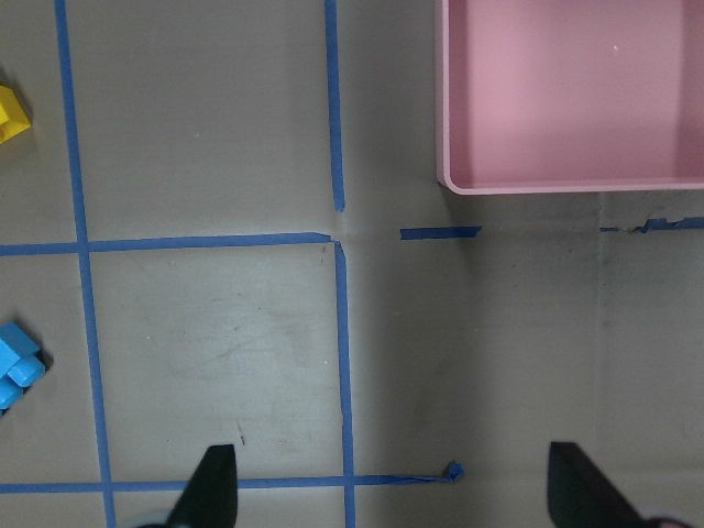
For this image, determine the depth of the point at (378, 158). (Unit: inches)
18.2 inches
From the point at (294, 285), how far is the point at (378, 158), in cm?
14.1 centimetres
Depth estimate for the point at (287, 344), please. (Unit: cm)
48.7 centimetres
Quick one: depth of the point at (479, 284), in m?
0.475 metres
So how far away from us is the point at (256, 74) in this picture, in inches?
18.0 inches
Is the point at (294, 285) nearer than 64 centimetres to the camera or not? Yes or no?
yes
